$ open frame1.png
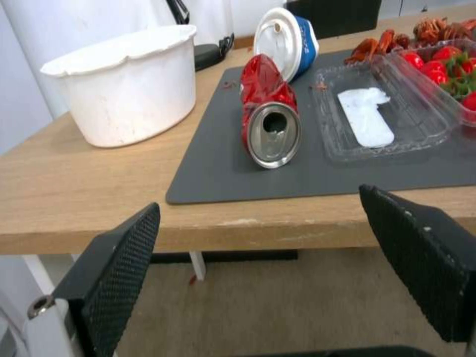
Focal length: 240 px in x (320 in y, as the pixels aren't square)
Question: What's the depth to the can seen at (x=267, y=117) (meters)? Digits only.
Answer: 0.235

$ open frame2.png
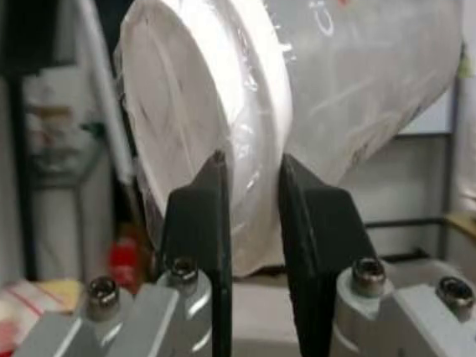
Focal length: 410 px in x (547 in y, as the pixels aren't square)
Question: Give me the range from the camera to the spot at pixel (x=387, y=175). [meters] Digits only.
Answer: 2.849

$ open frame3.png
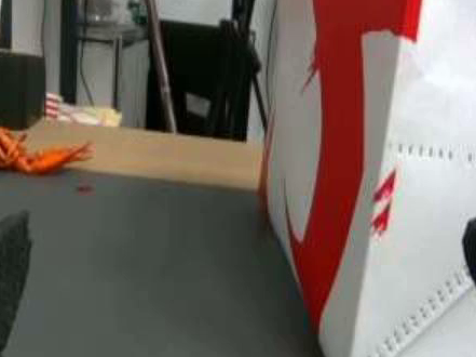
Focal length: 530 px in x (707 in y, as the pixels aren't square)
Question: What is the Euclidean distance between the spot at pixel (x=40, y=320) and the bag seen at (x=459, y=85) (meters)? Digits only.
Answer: 0.223

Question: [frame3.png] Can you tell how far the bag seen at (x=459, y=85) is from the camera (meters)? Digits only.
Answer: 0.217

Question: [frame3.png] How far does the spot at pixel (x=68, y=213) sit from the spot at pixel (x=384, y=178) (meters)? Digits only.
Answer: 0.287

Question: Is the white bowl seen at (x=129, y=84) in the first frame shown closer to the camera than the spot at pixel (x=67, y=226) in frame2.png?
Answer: Yes.

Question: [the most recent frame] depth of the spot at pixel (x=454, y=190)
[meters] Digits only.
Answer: 0.224

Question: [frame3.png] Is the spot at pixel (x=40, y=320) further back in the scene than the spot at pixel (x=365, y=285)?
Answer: Yes.

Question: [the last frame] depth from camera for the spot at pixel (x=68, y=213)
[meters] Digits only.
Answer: 0.425

